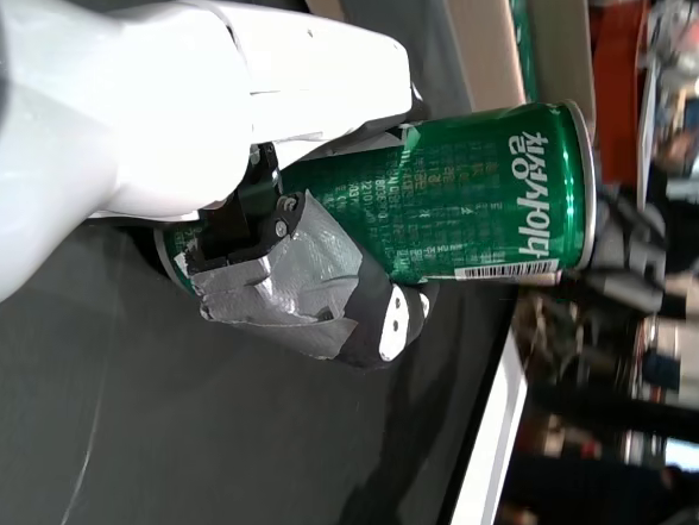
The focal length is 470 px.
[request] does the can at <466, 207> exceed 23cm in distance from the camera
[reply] no
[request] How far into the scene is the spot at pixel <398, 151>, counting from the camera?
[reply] roughly 17.7cm
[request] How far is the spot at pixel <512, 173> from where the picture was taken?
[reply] roughly 16.4cm
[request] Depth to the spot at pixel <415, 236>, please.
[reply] roughly 17.7cm
